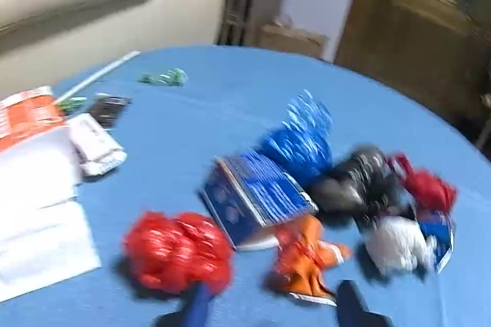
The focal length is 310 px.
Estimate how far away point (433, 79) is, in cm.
226.9
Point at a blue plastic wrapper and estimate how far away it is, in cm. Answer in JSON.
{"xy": [296, 147], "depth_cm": 29.3}
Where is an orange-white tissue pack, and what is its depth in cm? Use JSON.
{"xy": [28, 142], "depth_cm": 20.7}
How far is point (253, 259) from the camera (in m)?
0.26
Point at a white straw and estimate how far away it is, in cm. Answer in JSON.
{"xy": [127, 57], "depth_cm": 54.7}
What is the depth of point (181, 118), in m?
0.40
